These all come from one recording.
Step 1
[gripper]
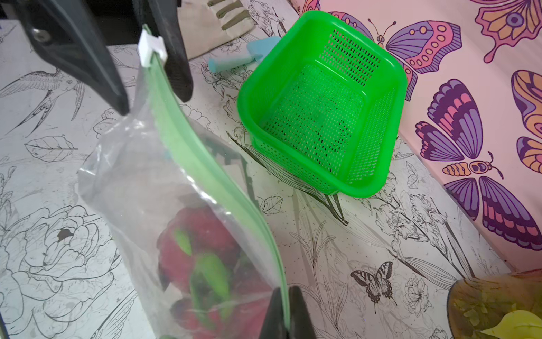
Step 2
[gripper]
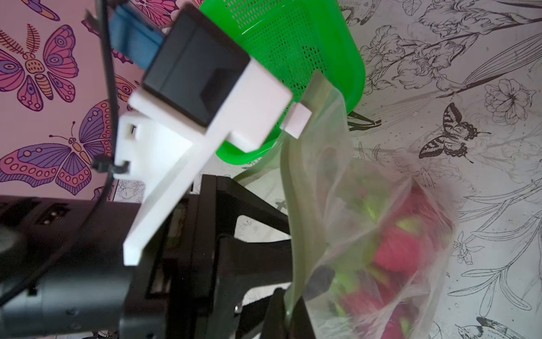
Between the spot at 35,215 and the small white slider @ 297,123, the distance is 0.12 m.
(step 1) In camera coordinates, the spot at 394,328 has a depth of 0.36 m.
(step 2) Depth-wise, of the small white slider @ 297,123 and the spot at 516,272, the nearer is the small white slider @ 297,123.
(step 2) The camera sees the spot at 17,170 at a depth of 0.56 m.
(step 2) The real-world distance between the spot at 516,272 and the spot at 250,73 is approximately 0.39 m.
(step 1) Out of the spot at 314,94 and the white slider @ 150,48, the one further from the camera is the spot at 314,94.
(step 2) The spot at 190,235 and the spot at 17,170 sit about 0.70 m from each other.
